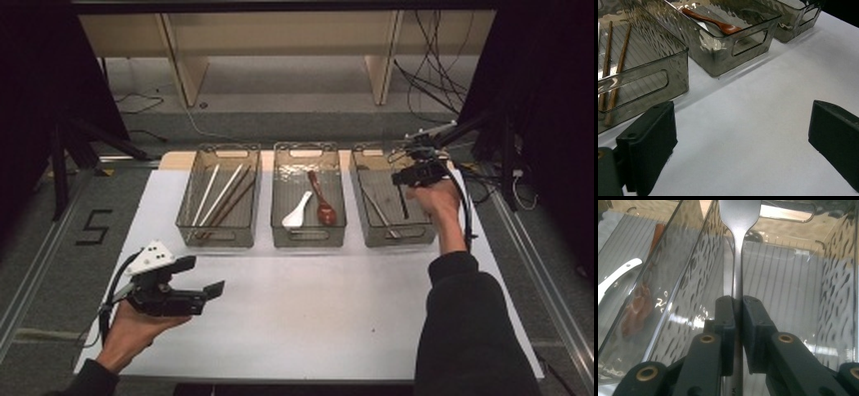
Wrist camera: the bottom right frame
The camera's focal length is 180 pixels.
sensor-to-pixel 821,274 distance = 0.241 m
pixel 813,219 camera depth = 0.234 m
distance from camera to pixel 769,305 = 0.230 m
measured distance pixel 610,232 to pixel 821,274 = 0.339 m
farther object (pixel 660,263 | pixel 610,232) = pixel 610,232
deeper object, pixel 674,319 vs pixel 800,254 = pixel 800,254
